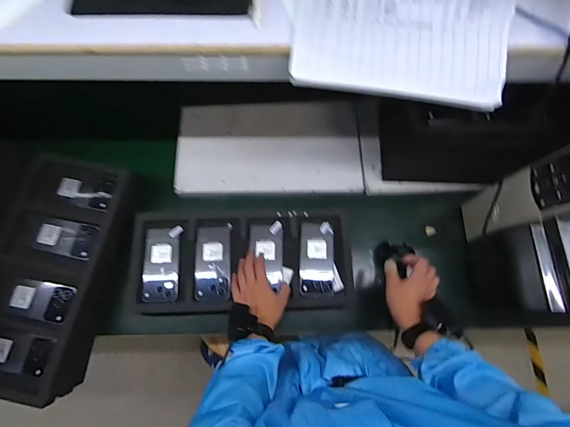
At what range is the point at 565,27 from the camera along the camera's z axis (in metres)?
0.420

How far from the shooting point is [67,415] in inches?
51.34

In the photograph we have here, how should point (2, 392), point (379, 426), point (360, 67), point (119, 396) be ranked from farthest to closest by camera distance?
point (119, 396) → point (2, 392) → point (360, 67) → point (379, 426)

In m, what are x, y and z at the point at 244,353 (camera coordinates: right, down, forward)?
(-0.063, 0.214, 0.478)

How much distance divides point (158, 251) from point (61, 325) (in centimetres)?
21.7

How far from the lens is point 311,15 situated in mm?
430

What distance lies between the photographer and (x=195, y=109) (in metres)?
0.780

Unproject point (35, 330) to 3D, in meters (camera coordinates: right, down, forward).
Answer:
(-0.479, 0.224, 0.600)

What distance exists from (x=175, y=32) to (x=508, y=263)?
681 millimetres

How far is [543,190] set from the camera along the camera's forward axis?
19.62 inches

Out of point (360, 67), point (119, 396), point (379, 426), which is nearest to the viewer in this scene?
point (379, 426)

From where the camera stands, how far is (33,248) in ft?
2.088

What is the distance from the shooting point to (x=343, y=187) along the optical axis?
769mm

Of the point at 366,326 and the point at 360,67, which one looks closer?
the point at 360,67

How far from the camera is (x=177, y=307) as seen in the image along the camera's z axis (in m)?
0.642

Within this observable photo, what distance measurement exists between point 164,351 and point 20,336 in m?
0.776

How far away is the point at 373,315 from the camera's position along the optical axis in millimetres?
772

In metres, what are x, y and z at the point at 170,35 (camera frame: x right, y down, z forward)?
(-0.150, -0.233, 0.410)

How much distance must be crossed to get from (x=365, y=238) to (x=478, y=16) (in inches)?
18.52

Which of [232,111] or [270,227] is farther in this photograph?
[232,111]

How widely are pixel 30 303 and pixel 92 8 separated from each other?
21.34 inches

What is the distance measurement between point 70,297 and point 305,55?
0.611 meters

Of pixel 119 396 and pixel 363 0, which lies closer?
pixel 363 0
